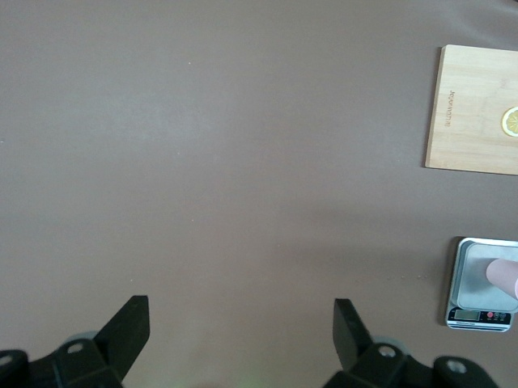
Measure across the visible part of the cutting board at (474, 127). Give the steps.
Physical size ≈ 24.2 cm
Endpoints: (471, 171), (482, 48)
Size in the image = √((482 - 471)² + (171 - 48)²) = 123 px
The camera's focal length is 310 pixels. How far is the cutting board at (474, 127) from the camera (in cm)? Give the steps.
Depth = focal length · physical size / size in the image = 310 · 24.2 / 123 = 61.0 cm
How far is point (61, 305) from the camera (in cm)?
65.6
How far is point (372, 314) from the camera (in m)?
0.69
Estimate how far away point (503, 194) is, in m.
0.66
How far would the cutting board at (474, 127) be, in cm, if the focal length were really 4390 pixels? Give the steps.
Depth = focal length · physical size / size in the image = 4390 · 24.2 / 123 = 863.7 cm
